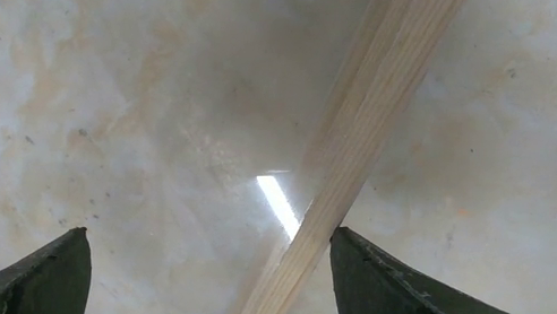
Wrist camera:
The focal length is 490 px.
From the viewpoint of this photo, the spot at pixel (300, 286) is 18 cm away.
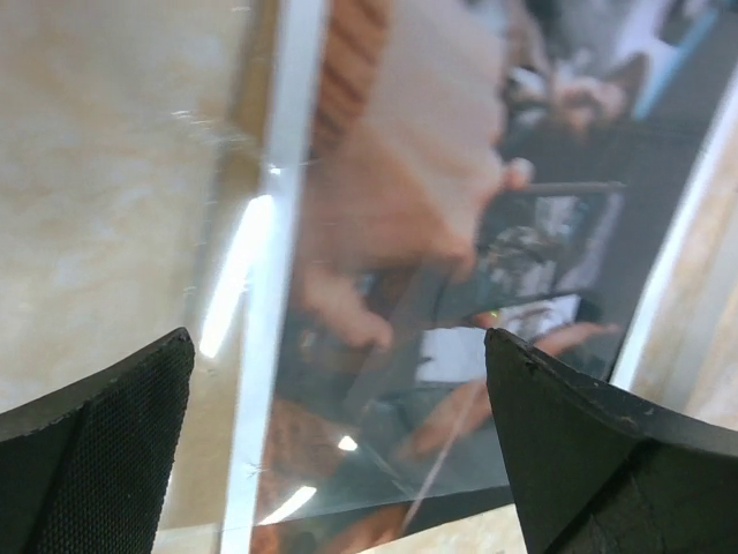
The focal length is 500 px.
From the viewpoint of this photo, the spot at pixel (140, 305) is 19 cm away.
